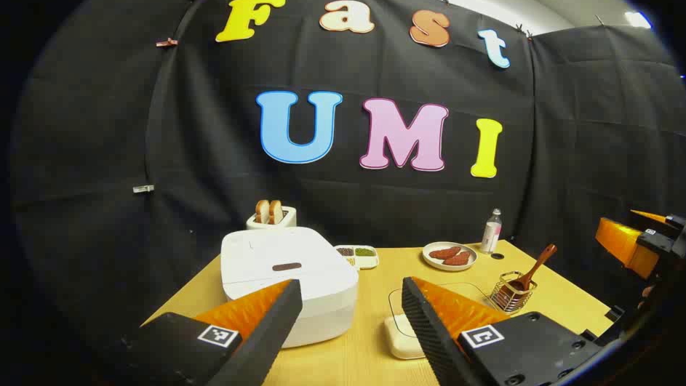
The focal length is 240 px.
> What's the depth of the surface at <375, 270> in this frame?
Estimated at 68.4 cm.
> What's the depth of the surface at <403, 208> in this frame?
Estimated at 88.7 cm.
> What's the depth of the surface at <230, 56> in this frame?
Estimated at 72.0 cm.
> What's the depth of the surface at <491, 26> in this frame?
Estimated at 70.3 cm.
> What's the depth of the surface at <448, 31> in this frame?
Estimated at 73.3 cm.
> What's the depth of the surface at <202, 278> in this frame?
Estimated at 54.1 cm.
